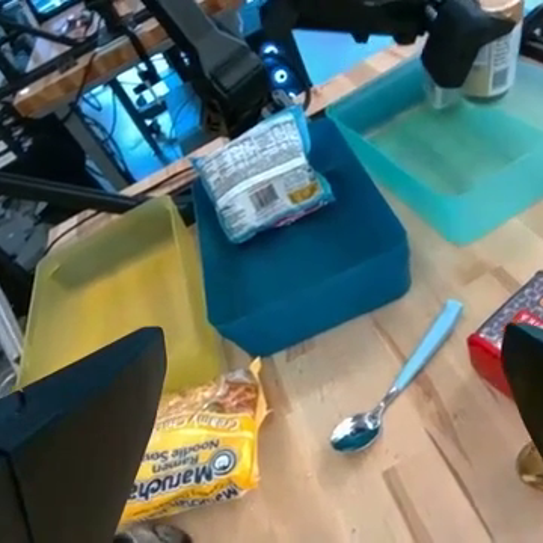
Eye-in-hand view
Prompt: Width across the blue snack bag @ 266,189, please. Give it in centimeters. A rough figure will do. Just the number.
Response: 11

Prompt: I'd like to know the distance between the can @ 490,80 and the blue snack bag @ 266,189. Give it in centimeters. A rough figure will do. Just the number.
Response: 26

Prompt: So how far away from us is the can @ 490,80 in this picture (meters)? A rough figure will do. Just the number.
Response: 0.50

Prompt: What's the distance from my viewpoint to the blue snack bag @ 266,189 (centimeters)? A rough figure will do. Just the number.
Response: 54

